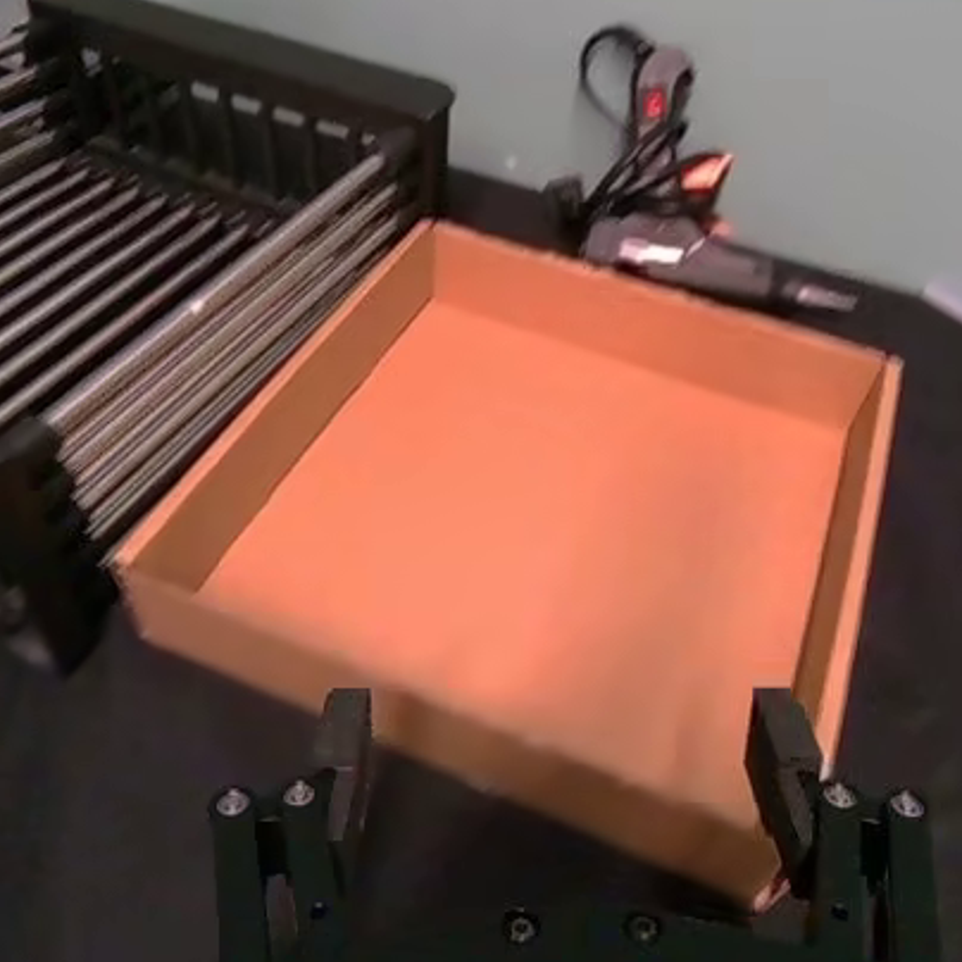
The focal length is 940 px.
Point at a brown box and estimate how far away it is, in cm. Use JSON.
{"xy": [553, 503], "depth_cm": 34.3}
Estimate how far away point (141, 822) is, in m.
0.252
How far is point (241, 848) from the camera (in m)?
0.146
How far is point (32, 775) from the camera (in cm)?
25.9
